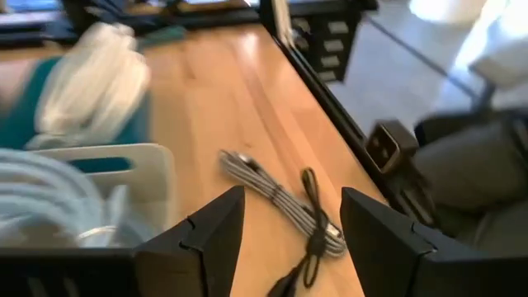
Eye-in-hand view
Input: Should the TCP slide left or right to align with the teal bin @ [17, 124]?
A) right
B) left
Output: B
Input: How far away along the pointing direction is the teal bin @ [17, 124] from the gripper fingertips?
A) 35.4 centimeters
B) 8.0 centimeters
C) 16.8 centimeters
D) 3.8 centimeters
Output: C
